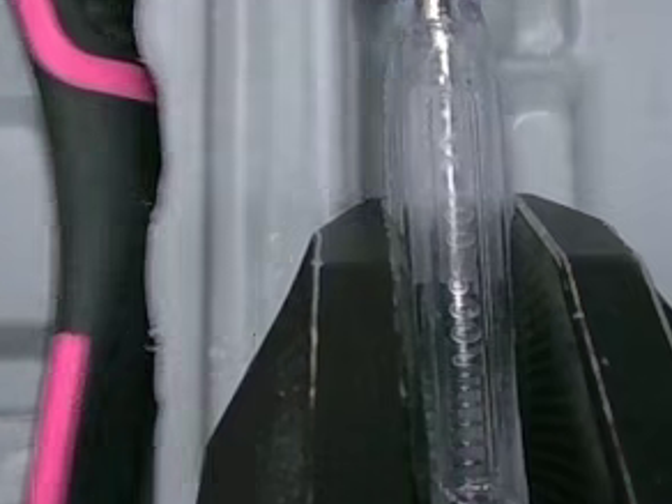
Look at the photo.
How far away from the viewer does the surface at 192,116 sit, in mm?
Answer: 106 millimetres
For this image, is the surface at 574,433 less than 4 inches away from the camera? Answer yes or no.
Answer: yes
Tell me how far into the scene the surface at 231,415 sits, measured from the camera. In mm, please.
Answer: 66 millimetres
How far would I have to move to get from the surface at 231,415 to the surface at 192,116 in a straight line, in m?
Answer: 0.049 metres
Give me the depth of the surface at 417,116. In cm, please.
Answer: 10.1 centimetres
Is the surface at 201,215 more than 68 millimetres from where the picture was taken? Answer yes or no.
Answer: yes
